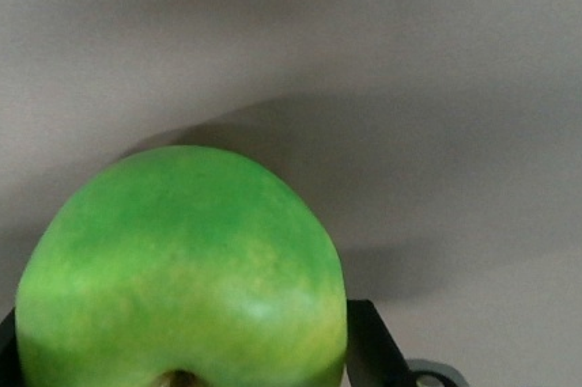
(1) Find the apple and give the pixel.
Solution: 184,298
